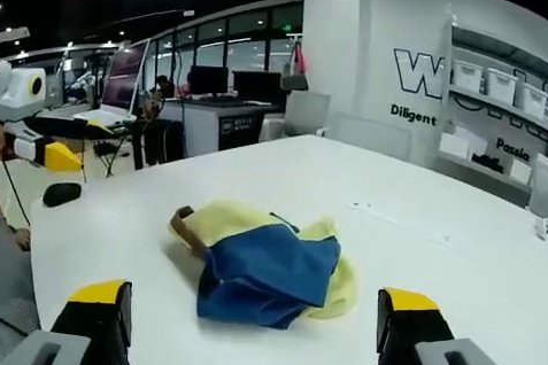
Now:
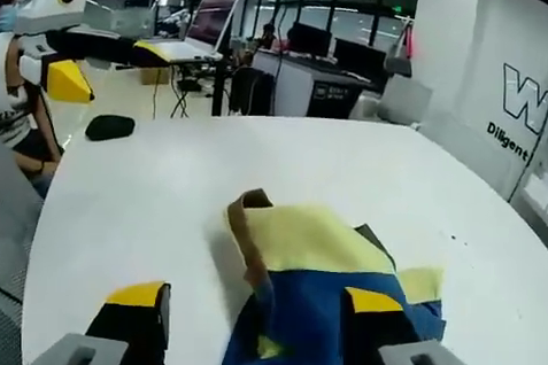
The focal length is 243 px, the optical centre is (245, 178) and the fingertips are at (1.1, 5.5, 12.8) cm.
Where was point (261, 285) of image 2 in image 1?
[205, 255]
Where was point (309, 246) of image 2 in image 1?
[226, 224]
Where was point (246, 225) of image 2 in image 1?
[186, 225]
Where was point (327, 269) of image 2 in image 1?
[239, 231]
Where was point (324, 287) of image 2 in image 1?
[240, 241]
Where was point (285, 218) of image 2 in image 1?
[207, 215]
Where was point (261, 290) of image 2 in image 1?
[205, 257]
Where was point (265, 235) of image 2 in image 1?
[200, 230]
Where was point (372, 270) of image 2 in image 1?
[265, 224]
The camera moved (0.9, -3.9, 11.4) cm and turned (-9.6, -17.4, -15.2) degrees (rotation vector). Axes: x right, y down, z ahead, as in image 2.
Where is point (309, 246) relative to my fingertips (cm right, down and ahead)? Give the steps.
In image 1: (226, 224)
Lens distortion: small
With the camera's turn undone = (226, 224) rotated by (9.6, 17.4, 15.2) degrees = (294, 187)
Disparity in y = 187 - 246 = -59 px
Pixels from centre = 187 - 178 = 9 px
Depth = (focal length × move down - pixels from centre × move ahead) / disparity = (243 × (-3.9) - 9 × 11.4) / (-59) = (-947.7 - 102.6) / (-59) = -1050.3 / (-59) = 17.8 cm
Right of the camera ≈ 5.0 cm
Down from the camera ≈ 5.3 cm
Offset = (right, down, depth) - fingertips = (5.0, 5.3, 17.8) - (1.1, 5.5, 12.8) = (3.9, -0.2, 5.0) cm
Would the fingertips close on that exact spot? no
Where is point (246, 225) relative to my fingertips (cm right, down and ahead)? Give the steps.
In image 1: (186, 225)
Lens distortion: small
With the camera's turn undone = (186, 225) rotated by (9.6, 17.4, 15.2) degrees = (256, 176)
Disparity in y = 176 - 225 = -49 px
Pixels from centre = 176 - 178 = -2 px
Depth = (focal length × move down - pixels from centre × move ahead) / disparity = (243 × (-3.9) - (-2) × 11.4) / (-49) = (-947.7 - (-22.8)) / (-49) = -924.9 / (-49) = 18.9 cm
Right of the camera = (x - centre x) × depth / focal length = (246 - 245) × 18.9 / 243 = 0.1 cm
Down from the camera = (y - centre y) × depth / focal length = (225 - 178) × 18.9 / 243 = 3.7 cm
Offset = (right, down, depth) - fingertips = (0.1, 3.7, 18.9) - (1.1, 5.5, 12.8) = (-1.0, -1.8, 6.1) cm
Would the fingertips close on that exact spot? no
